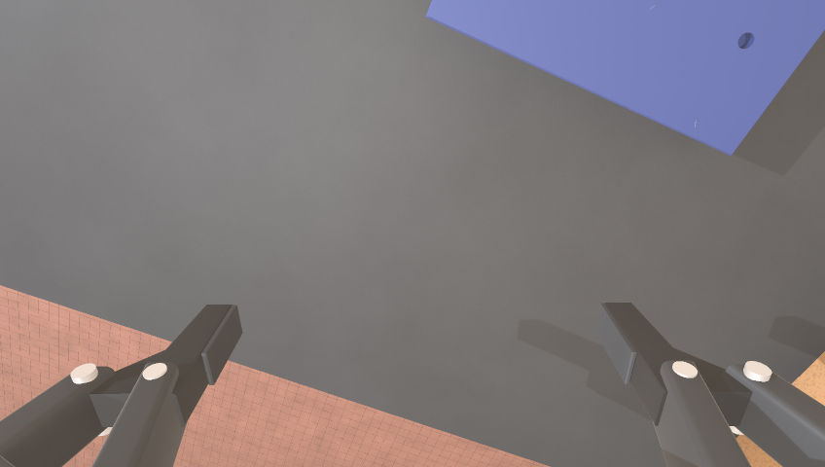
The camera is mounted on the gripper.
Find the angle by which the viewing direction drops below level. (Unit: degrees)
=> 65
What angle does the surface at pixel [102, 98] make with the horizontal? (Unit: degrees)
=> 0
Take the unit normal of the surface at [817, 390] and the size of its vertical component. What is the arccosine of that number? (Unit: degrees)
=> 90
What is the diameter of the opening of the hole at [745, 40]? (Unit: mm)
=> 4
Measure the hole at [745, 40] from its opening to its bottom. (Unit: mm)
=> 4
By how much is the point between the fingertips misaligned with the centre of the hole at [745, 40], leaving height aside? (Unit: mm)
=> 110
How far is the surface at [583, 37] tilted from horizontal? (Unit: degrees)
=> 0
